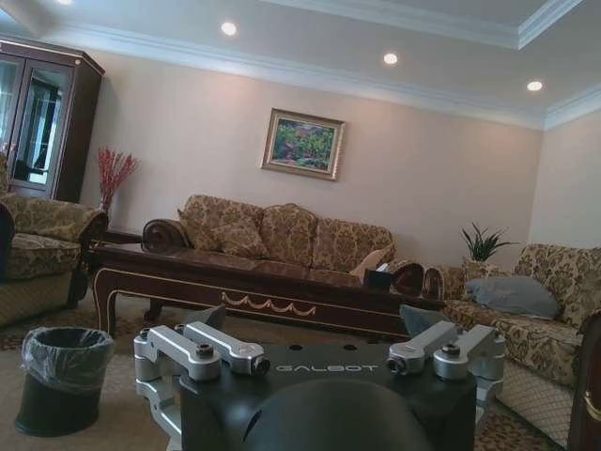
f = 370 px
Compute the depth of the spot at [125, 136] in camera coordinates.
(A) 18.5 feet
(B) 12.6 feet
Answer: B
Checking: how far is the spot at [521, 174] from my camera right now?
(A) 23.5 feet
(B) 13.1 feet
Answer: B
The spot at [393, 226] is less than 20 feet from camera, true?
(A) No
(B) Yes
Answer: B
From the camera, how far is the spot at [423, 291]?
(A) 16.8 feet
(B) 31.1 feet
(C) 57.4 feet
(D) 9.1 feet
Answer: D
In three-dimensional space, how far apart are the spot at [521, 174] and the spot at [423, 291]?
(A) 7.3 feet
(B) 29.1 feet
(C) 57.9 feet
(D) 14.6 feet
Answer: A
How far is the spot at [585, 251] from where the picture was taken?
(A) 4.6 feet
(B) 7.5 feet
Answer: B
Camera-to-spot at [538, 314] range?
(A) 7.2 feet
(B) 3.6 feet
Answer: A
